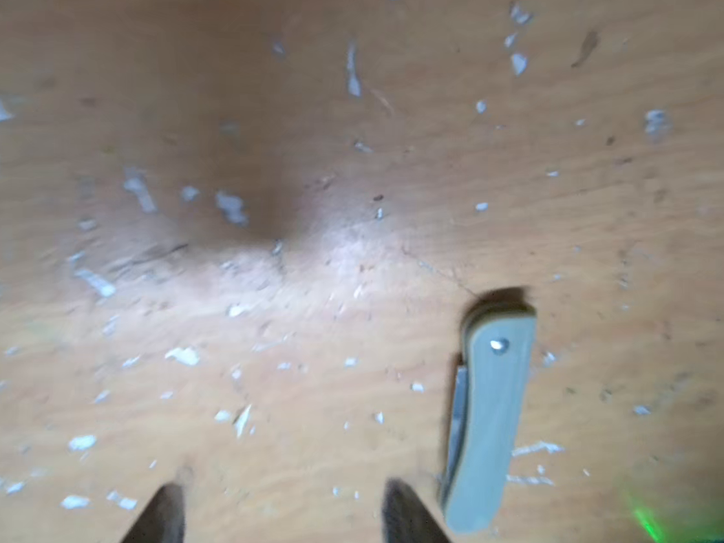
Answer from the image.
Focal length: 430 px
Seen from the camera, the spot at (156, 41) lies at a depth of 91 mm.
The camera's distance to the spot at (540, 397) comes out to 183 mm.
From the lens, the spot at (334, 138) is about 114 mm away.
